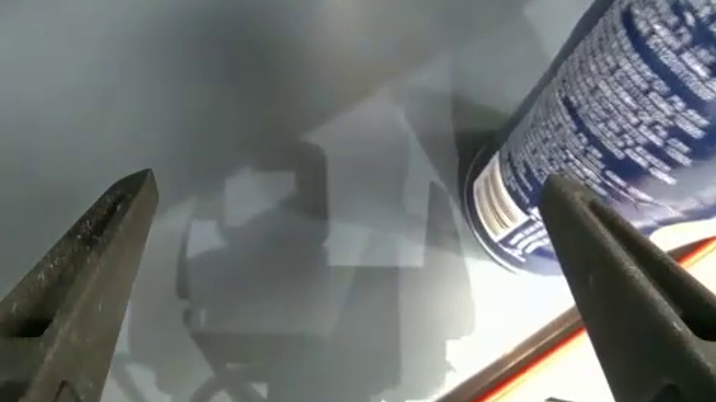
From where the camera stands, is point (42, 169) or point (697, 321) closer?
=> point (697, 321)
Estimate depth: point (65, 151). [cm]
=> 21.5
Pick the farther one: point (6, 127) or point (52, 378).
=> point (6, 127)
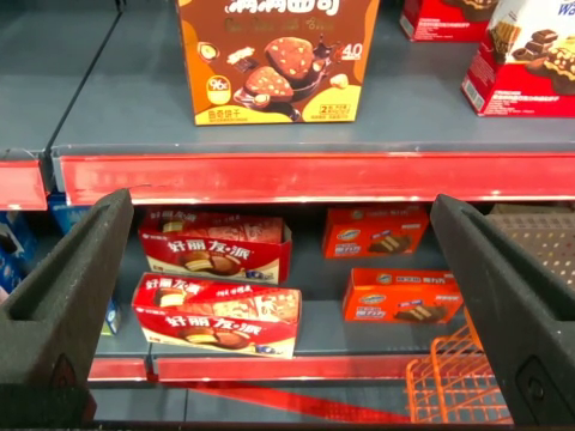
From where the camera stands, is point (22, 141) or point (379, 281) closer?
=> point (22, 141)
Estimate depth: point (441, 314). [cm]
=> 63.6
